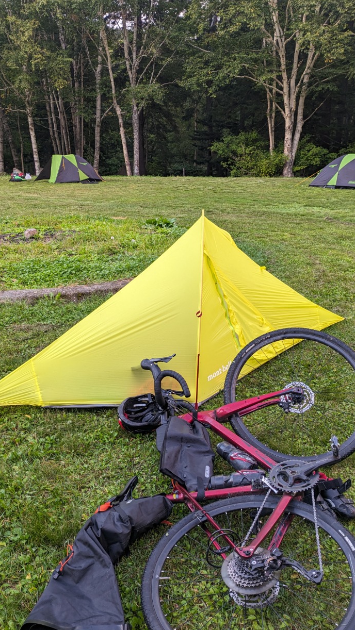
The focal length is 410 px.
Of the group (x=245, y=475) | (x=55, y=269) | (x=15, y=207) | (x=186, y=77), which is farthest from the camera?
(x=186, y=77)

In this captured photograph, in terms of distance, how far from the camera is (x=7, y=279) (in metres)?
5.85

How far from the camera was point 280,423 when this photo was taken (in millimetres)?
3031

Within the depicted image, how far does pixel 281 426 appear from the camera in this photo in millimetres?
3005

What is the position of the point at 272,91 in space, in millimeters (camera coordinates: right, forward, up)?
(5523, 24460, 12977)

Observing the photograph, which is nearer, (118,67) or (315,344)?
(315,344)

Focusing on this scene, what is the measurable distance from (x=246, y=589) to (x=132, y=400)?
1.58 meters

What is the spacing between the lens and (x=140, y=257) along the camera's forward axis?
645 centimetres

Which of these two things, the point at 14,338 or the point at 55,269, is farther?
the point at 55,269

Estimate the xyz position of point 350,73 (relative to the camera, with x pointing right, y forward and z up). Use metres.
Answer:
(8.68, 21.21, 12.12)

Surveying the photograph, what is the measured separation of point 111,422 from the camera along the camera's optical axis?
307 cm

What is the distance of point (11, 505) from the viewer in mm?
2365

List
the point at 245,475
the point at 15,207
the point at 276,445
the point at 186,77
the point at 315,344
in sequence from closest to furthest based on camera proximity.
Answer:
the point at 245,475 < the point at 276,445 < the point at 315,344 < the point at 15,207 < the point at 186,77

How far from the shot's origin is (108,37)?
978 inches

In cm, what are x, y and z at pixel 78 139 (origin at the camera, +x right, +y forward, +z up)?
(-697, 2938, 1232)

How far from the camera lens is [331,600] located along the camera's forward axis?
1828 mm

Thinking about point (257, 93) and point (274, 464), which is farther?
point (257, 93)

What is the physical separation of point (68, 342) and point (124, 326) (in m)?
0.46

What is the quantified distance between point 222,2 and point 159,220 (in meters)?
17.8

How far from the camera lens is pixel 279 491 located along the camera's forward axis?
1888mm

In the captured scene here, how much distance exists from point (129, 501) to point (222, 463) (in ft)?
2.50

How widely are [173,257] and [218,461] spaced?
1721mm

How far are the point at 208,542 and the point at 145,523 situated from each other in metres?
0.33
